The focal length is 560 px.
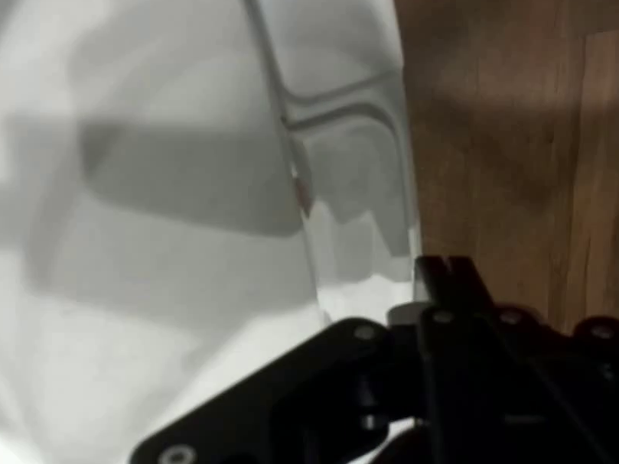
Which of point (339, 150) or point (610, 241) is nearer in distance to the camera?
point (339, 150)

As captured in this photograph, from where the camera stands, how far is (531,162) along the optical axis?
36.42 inches

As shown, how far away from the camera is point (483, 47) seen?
0.820 m

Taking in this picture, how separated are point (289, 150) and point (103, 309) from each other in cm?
6.3

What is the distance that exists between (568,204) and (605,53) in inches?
10.24

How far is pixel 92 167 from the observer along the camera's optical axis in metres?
0.134

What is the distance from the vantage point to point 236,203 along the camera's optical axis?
0.151 m

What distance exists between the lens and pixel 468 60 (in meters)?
0.819

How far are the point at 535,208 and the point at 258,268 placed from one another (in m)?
0.904

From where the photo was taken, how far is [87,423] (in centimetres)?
15.8

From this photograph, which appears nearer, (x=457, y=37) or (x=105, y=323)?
(x=105, y=323)

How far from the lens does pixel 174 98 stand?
0.136 meters

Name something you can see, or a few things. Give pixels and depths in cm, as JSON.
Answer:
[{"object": "lid", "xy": [185, 271], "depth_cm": 15.2}]

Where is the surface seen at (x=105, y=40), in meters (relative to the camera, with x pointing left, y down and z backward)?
(0.044, -0.042, -0.126)

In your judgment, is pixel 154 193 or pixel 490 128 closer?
pixel 154 193

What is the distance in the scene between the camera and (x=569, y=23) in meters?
0.851

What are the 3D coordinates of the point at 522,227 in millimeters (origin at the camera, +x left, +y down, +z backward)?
(-378, -8, -969)

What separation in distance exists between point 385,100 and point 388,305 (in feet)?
0.218
